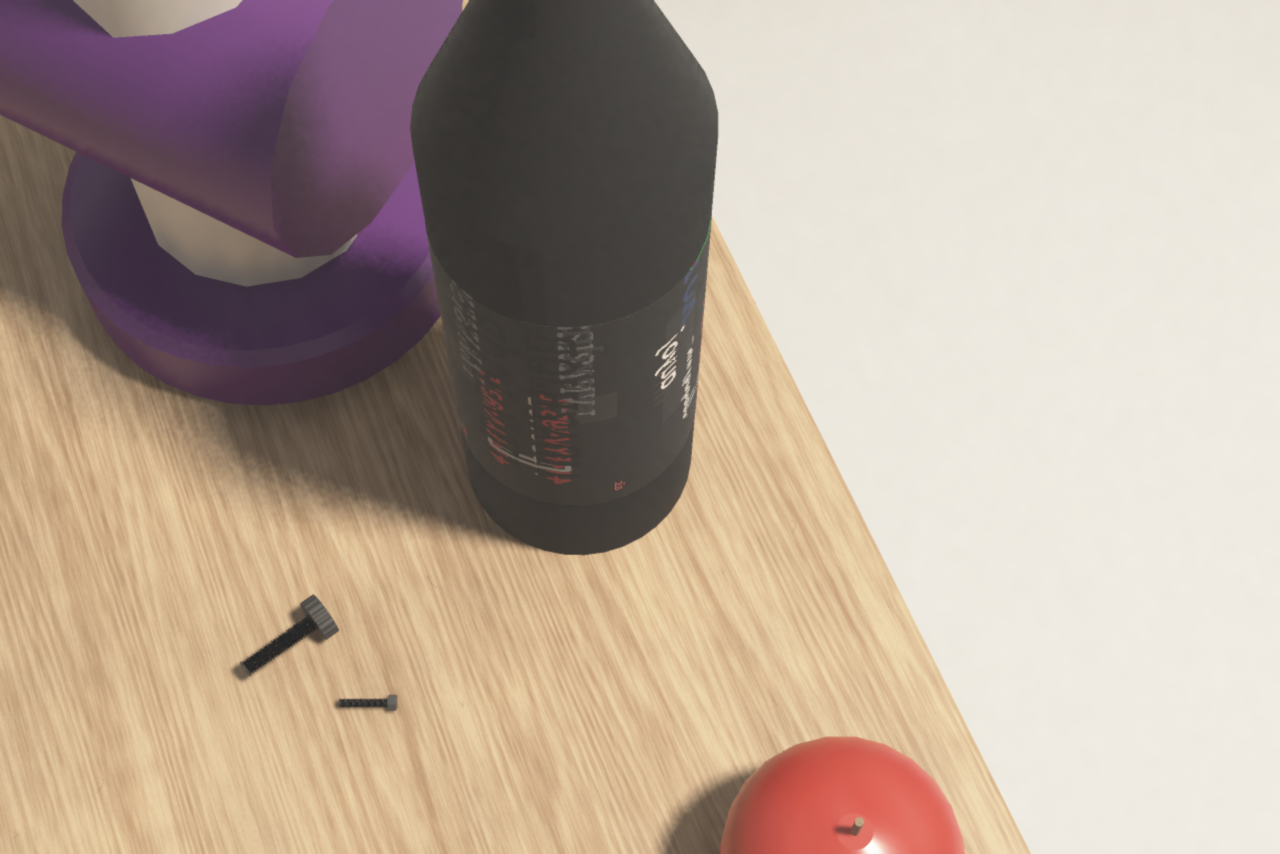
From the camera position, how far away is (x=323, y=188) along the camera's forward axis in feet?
1.74

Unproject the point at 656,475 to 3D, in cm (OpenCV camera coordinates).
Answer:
(0.5, 1.5, 56.6)

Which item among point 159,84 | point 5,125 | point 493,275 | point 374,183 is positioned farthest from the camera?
point 5,125

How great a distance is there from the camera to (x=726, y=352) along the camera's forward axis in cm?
63.4

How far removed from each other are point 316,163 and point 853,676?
23.1cm

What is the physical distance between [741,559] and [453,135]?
219mm

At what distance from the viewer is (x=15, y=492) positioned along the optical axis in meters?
0.61

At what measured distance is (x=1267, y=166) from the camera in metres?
1.70

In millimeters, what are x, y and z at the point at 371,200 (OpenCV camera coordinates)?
(-83, -70, 566)

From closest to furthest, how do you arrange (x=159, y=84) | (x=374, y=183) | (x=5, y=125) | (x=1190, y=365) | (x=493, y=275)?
(x=493, y=275) < (x=159, y=84) < (x=374, y=183) < (x=5, y=125) < (x=1190, y=365)

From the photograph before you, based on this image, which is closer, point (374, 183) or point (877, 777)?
point (877, 777)

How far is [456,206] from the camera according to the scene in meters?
0.43

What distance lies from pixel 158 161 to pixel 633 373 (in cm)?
14.9

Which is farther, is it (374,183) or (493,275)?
(374,183)

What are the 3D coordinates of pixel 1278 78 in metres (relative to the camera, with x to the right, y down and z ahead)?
(0.611, -0.334, 1.749)

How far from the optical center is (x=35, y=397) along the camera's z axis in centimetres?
62.3

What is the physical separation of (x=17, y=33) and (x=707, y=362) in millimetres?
248

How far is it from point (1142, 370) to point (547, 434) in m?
1.18

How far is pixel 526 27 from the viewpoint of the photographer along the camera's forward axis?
0.40 meters

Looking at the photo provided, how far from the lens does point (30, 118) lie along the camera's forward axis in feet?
1.77

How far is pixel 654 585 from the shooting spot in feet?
1.95

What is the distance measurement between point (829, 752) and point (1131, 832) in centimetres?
99.0
